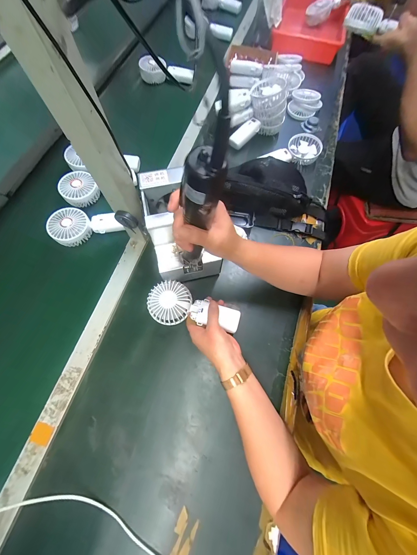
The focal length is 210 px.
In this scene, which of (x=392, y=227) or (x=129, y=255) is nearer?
(x=129, y=255)

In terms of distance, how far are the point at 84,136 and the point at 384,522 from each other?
0.484 m

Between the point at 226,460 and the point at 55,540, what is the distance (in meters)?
0.289

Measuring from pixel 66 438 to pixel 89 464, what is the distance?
5.9 centimetres

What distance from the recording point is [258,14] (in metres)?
0.683

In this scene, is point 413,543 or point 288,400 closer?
point 413,543

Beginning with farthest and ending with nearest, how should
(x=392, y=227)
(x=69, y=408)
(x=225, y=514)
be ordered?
(x=392, y=227) → (x=69, y=408) → (x=225, y=514)

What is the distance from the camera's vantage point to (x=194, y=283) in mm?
474

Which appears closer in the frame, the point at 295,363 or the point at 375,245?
the point at 375,245

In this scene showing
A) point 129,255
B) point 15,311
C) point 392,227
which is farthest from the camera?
point 392,227

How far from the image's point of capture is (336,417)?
9.34 inches

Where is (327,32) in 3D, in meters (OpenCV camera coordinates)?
(0.420, -0.866, 0.755)

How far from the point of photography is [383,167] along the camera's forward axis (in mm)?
753

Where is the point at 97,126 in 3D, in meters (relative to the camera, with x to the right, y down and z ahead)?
(-0.138, -0.187, 0.265)

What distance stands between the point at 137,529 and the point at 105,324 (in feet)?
1.084

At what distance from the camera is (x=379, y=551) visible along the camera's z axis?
16.2 cm

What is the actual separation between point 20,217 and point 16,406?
21.19 inches

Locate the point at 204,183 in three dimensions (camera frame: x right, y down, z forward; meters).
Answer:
(-0.003, -0.083, 0.189)

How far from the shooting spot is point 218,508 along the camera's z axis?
34.3cm

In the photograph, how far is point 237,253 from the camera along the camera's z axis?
1.060ft

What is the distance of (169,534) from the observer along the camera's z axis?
0.330 metres

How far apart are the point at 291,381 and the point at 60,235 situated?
572mm

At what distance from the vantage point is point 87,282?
77.4 cm
